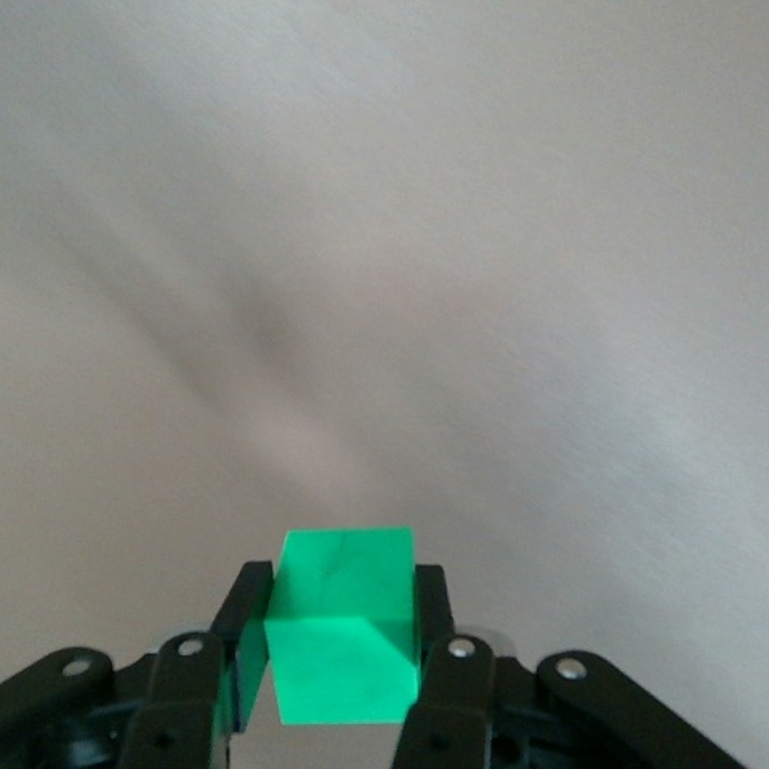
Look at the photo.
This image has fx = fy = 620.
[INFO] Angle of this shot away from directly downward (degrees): 18
